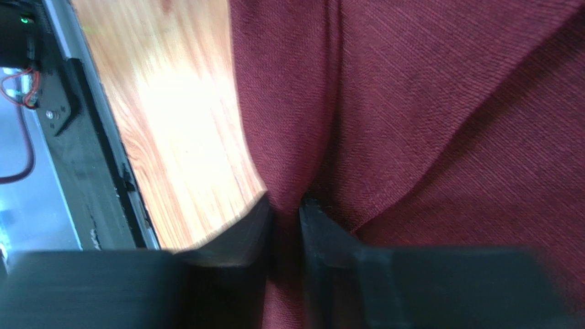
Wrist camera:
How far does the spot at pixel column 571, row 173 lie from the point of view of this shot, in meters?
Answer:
0.098 m
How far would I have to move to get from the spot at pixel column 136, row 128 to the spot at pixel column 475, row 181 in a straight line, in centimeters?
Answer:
23.9 cm
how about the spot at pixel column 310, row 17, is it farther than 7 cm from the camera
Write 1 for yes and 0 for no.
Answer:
1
